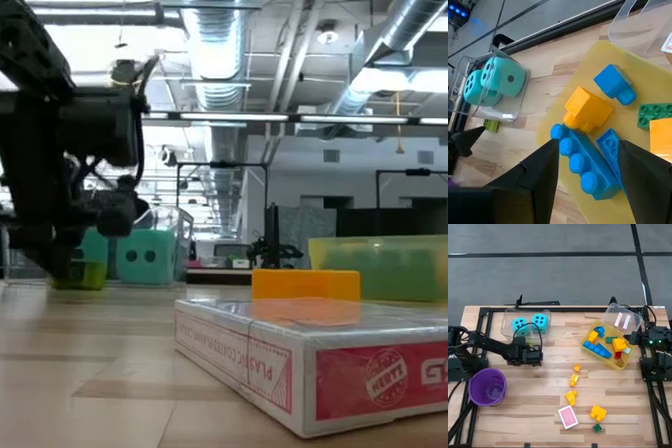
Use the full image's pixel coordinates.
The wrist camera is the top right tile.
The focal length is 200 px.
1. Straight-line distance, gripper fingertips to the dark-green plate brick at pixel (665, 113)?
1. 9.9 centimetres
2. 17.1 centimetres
2.
